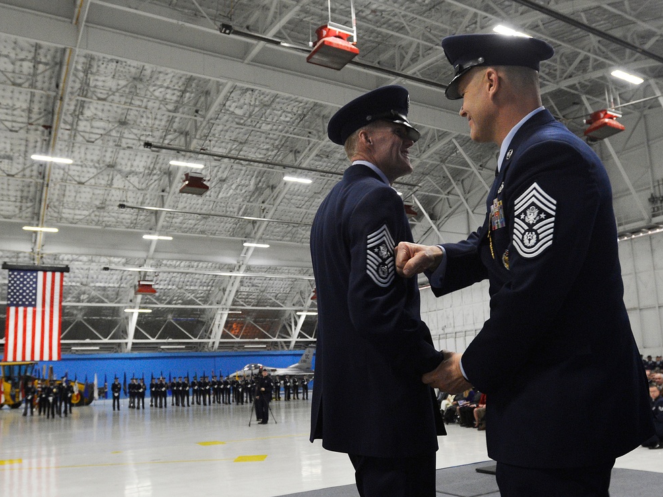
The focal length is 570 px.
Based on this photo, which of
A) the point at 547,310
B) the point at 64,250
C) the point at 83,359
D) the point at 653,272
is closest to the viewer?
the point at 547,310

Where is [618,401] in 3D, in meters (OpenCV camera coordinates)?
(0.57, 0.30, 1.12)

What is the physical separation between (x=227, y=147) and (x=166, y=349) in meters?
13.9

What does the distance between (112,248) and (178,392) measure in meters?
6.56

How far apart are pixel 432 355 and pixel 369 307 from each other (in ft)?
0.65

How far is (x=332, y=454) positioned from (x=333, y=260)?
21.3 feet

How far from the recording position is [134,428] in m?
12.9

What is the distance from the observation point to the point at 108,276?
24.8 meters

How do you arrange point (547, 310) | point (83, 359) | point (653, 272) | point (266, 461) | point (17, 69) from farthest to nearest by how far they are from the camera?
point (83, 359) → point (653, 272) → point (17, 69) → point (266, 461) → point (547, 310)

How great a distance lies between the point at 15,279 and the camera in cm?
1601

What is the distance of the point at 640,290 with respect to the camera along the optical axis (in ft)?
59.5

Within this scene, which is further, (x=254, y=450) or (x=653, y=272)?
(x=653, y=272)

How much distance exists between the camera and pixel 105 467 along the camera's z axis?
7100 mm

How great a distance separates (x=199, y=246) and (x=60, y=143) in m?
7.32

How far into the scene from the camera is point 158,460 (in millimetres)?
7543

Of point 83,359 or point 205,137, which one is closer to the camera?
point 205,137

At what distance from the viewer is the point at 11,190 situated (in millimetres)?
19587

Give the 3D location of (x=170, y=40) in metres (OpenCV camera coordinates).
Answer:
(-3.69, -4.79, 13.03)

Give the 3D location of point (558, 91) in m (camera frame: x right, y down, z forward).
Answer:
(7.56, -5.23, 18.80)

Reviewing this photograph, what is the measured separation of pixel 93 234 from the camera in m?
22.0

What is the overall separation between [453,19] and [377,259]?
45.5 ft

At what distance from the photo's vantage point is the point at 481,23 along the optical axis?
13.5m

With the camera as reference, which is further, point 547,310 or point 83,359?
point 83,359
